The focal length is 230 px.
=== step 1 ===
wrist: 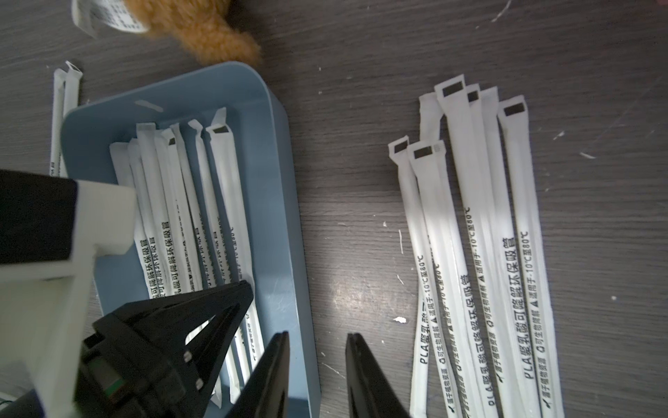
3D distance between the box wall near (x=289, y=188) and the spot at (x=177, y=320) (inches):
3.9
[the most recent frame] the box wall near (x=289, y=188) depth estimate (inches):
6.3
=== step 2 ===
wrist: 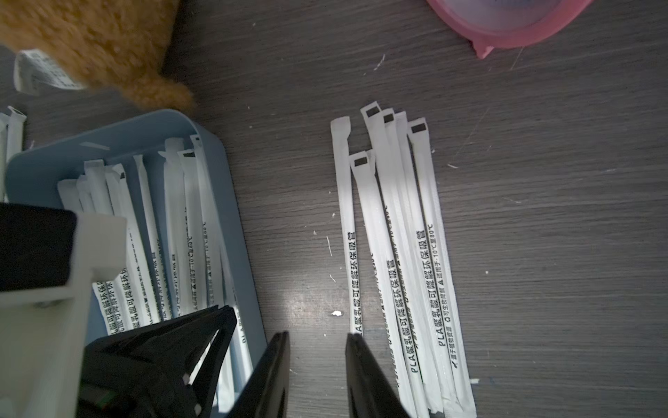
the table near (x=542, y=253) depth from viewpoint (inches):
6.6
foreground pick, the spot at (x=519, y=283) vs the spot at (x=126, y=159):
spot at (x=519, y=283)
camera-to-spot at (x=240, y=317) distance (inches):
7.2
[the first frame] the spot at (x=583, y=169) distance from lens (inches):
5.1
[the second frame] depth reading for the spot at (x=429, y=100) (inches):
6.7
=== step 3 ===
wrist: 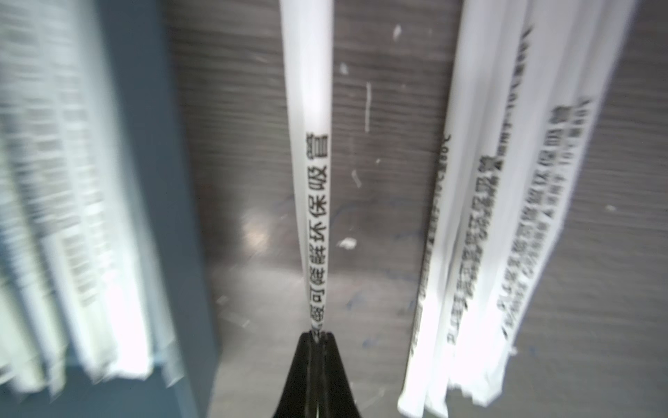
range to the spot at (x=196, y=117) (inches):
3.5
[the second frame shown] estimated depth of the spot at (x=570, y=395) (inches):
7.0
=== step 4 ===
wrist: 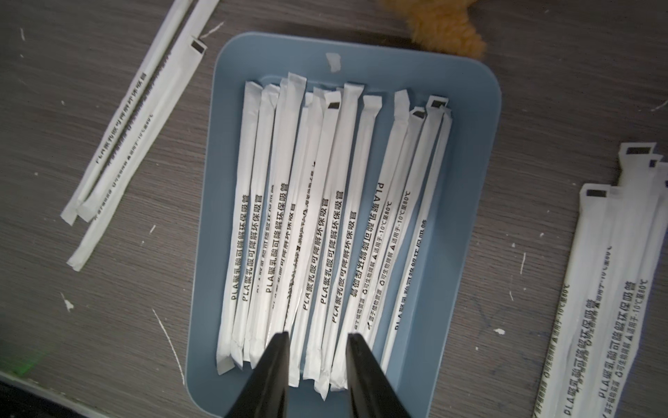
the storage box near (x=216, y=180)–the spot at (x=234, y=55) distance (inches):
3.2
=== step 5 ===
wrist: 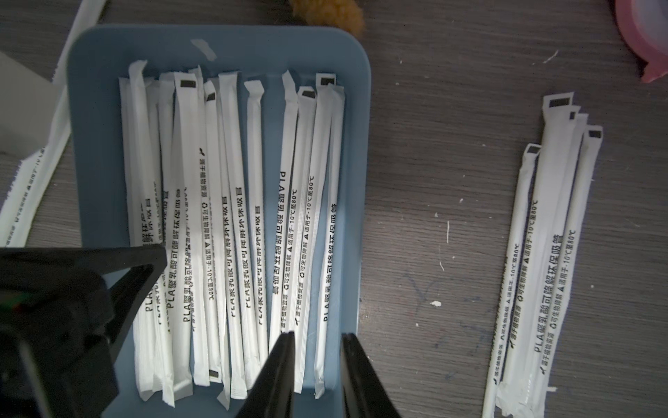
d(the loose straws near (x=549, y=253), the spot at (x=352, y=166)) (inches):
6.5
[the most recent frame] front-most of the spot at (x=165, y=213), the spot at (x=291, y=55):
spot at (x=291, y=55)
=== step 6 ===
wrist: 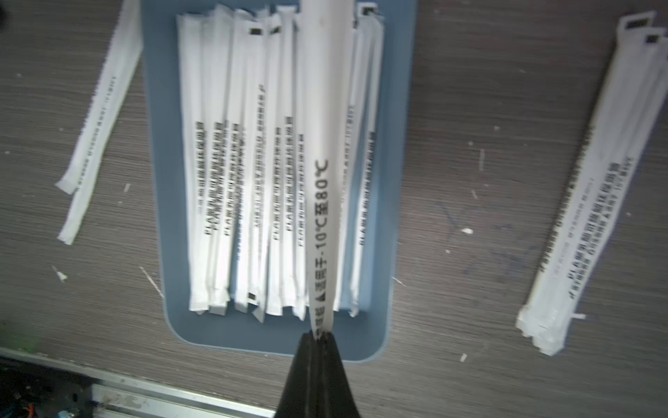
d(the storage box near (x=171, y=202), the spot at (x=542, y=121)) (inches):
11.8
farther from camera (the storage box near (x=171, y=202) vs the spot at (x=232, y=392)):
spot at (x=232, y=392)
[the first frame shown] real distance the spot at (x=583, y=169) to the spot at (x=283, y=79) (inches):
7.5
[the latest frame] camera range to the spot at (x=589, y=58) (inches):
6.7
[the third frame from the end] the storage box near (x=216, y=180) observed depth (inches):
7.0
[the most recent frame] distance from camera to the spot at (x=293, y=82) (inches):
7.3
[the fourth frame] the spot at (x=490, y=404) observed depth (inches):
7.9
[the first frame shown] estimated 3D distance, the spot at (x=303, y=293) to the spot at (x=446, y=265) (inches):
3.9
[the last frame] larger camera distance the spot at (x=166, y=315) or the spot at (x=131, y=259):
spot at (x=131, y=259)
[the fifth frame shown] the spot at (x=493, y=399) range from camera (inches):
7.6
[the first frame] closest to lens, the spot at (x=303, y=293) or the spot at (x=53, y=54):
spot at (x=303, y=293)
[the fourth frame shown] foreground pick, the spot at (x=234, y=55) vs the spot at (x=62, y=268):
spot at (x=234, y=55)
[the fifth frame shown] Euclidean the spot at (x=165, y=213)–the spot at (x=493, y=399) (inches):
11.8
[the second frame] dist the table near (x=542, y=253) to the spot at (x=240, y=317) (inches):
9.0
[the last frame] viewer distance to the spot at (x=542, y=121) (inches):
7.1
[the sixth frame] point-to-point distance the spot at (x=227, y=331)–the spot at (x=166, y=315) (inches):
2.0
